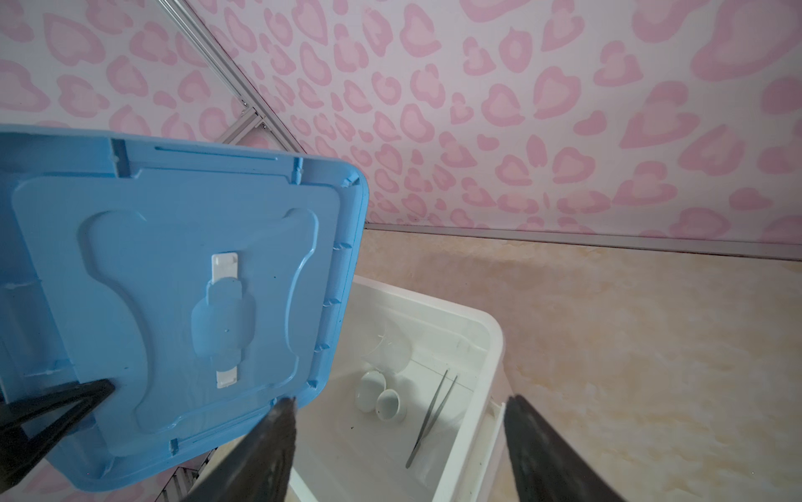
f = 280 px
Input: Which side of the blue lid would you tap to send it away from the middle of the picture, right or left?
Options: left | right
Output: right
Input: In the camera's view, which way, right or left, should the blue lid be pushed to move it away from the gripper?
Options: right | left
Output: left
